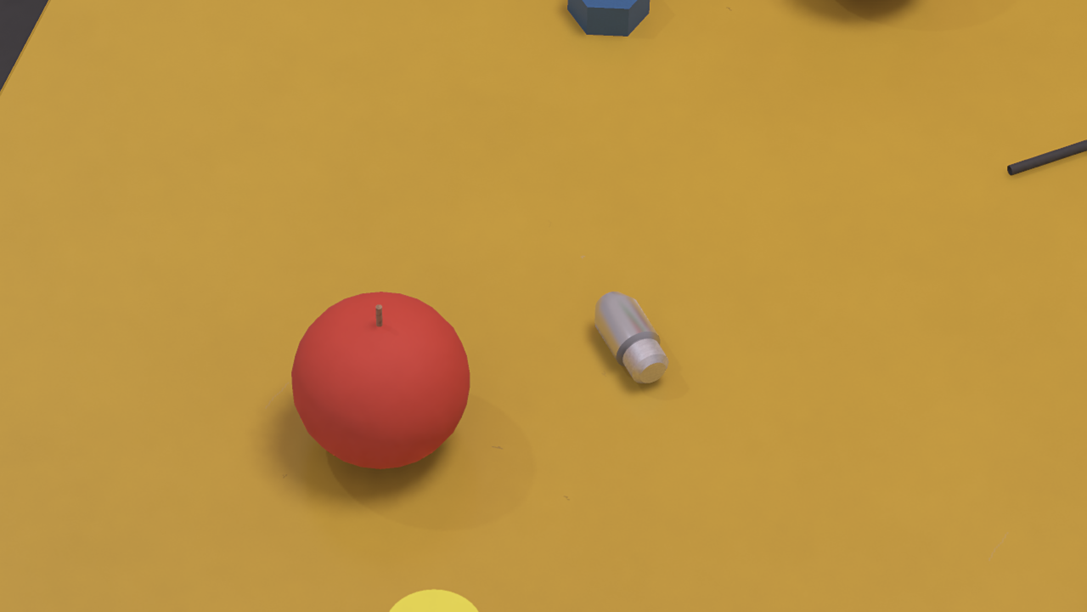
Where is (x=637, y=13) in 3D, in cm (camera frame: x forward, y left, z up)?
(157.6, -4.2, 13.1)

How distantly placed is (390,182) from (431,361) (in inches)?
6.54

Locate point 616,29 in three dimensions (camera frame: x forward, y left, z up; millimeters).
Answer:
(1575, -32, 124)

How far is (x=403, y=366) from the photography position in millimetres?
1362

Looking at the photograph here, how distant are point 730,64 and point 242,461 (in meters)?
0.310

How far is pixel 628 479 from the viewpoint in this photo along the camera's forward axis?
1.403 m

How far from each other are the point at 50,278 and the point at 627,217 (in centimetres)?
24.5

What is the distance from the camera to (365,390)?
4.460 ft

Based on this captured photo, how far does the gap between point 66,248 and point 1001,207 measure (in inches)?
15.69

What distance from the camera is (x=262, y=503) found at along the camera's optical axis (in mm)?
1392

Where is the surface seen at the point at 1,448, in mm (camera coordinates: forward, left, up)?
(1409, 217, -57)

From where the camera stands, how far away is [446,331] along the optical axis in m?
1.381

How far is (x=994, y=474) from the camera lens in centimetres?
140.8

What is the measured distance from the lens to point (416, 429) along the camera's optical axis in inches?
53.87

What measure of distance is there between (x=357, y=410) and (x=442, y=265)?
0.446 feet

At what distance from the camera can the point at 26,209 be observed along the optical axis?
1499 millimetres

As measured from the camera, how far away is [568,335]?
4.775 ft

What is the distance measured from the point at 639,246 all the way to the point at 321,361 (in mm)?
183
